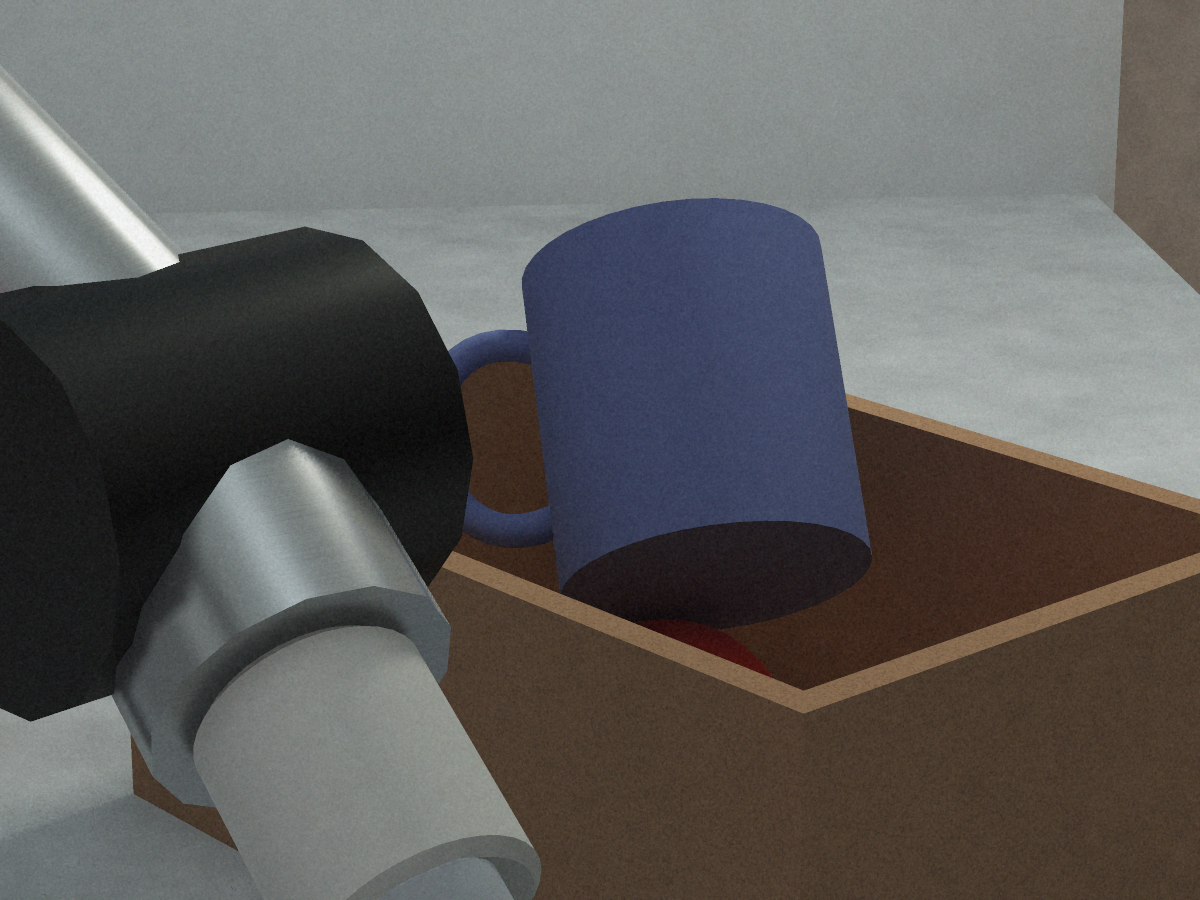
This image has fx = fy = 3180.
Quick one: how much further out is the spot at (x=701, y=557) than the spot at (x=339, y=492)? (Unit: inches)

9.4

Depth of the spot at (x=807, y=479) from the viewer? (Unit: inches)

35.2

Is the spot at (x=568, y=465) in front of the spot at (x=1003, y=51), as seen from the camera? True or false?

true

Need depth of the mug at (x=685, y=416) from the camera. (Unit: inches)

35.1

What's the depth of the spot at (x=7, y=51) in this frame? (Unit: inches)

68.6

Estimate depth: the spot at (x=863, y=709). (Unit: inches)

30.6

